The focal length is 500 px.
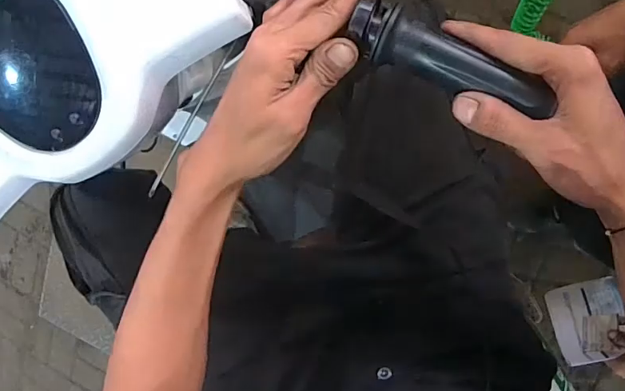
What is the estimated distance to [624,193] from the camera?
0.825 ft

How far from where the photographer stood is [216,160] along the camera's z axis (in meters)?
0.316

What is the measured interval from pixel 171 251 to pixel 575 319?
606 mm

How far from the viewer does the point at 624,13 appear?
1.256 feet

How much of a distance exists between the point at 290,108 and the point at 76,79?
0.165 m

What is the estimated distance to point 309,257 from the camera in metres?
0.539

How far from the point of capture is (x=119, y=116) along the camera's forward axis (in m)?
0.345

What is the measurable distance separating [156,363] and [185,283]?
2.72 inches

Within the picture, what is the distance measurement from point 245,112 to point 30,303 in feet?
5.159

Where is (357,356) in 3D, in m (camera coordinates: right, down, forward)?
(0.040, 0.155, 0.452)

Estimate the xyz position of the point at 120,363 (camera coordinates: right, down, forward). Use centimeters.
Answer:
(-14.6, 13.5, 34.6)

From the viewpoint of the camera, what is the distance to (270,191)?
104.9 cm

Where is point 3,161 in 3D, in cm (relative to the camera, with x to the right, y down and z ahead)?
(-25.0, -1.5, 34.4)

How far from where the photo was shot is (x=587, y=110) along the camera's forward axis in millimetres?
249

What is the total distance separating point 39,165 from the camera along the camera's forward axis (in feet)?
1.165

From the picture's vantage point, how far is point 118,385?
0.344 meters
